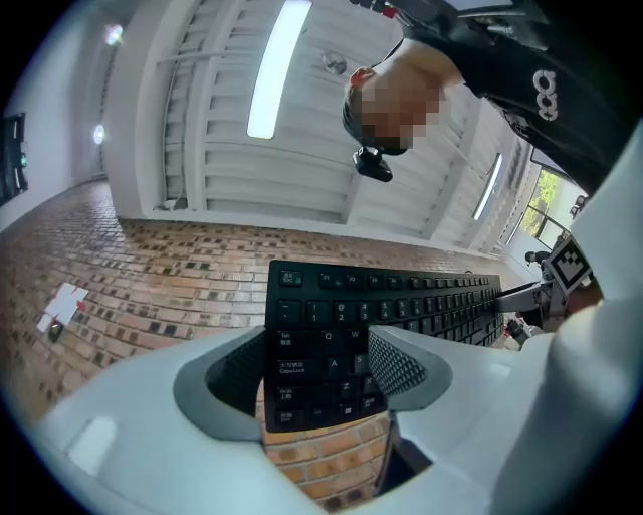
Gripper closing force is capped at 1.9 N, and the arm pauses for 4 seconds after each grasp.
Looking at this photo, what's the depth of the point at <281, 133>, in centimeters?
111.5 centimeters
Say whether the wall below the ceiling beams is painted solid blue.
No, it is brick.
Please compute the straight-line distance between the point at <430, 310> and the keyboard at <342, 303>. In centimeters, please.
8.5 centimeters
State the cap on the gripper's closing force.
1.9 N
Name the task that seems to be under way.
Gripping and holding a keyboard
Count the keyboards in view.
One
